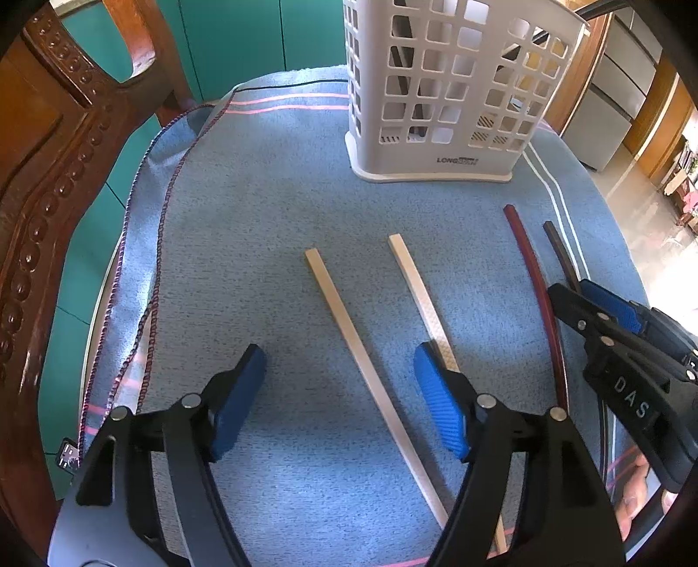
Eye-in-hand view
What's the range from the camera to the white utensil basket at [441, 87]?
The camera is 0.108 m from the white utensil basket at [441, 87].
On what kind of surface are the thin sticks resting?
They are resting on a surface covered with blue fabric.
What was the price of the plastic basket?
Cannot be determined from the photo.
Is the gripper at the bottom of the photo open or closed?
The gripper is open, with a clear gap between its fingers.
